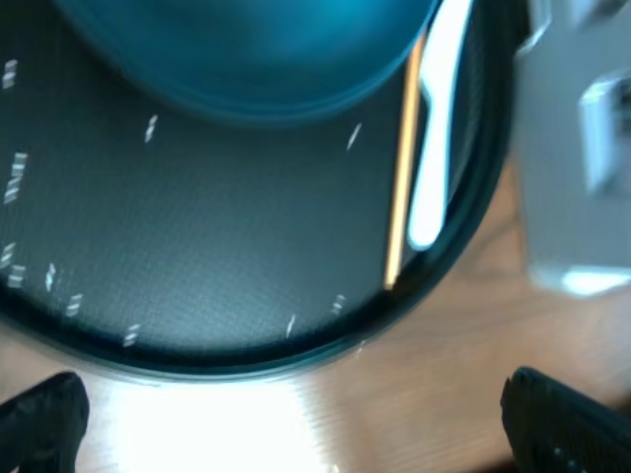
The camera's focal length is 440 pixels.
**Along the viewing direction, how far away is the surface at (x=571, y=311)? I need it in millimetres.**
It's roughly 349 millimetres from the lens.

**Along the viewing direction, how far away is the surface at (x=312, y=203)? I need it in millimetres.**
It's roughly 270 millimetres from the lens.

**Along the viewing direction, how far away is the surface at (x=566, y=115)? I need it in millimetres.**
It's roughly 275 millimetres from the lens.

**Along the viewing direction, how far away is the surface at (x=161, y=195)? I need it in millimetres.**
It's roughly 242 millimetres from the lens.

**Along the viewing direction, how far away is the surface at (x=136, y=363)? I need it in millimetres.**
It's roughly 237 millimetres from the lens.

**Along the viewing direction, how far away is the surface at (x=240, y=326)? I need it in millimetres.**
It's roughly 262 millimetres from the lens.

